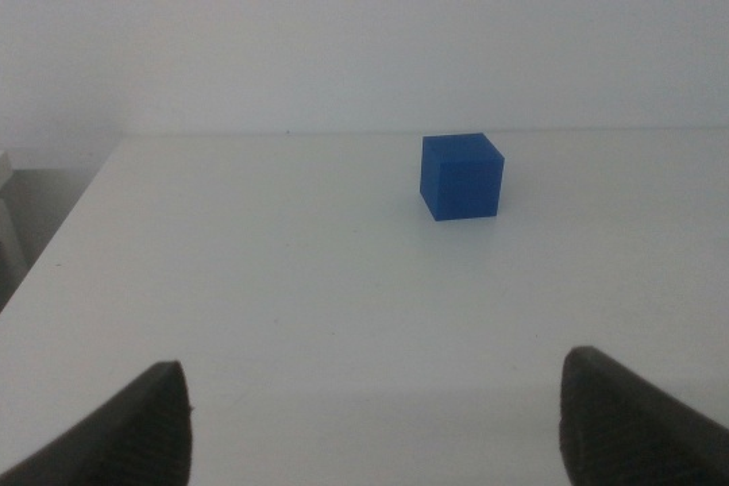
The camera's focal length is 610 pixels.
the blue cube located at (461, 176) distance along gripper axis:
35.0 centimeters
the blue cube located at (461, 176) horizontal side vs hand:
Right
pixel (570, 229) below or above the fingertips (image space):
Above
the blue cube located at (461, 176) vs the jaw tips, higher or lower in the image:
Higher
